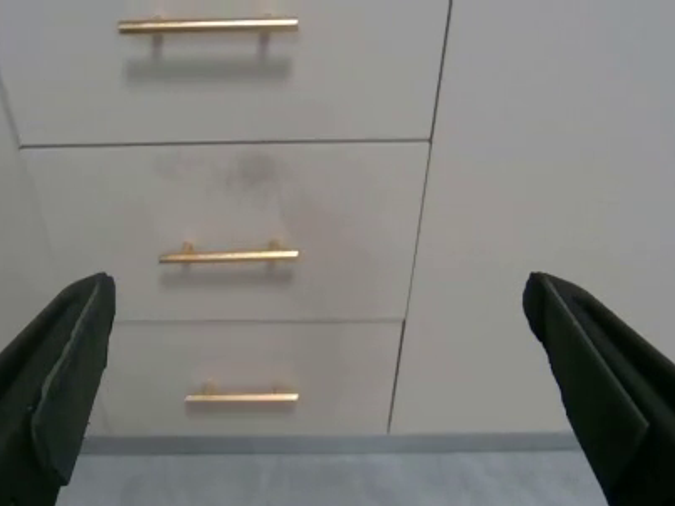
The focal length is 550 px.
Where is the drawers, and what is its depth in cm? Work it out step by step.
Position in the image: (226, 218)
Opposite edges: (50, 238), (415, 232)
Span in pixels = √((415 - 50)² + (238 - 232)²) = 365 px
Physical span ≈ 41.2 cm
Depth = focal length × physical span / span in pixels = 550 × 41.2 / 365 = 62.1 cm
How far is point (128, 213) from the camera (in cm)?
59.7
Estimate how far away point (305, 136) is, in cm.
54.5
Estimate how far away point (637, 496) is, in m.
0.088
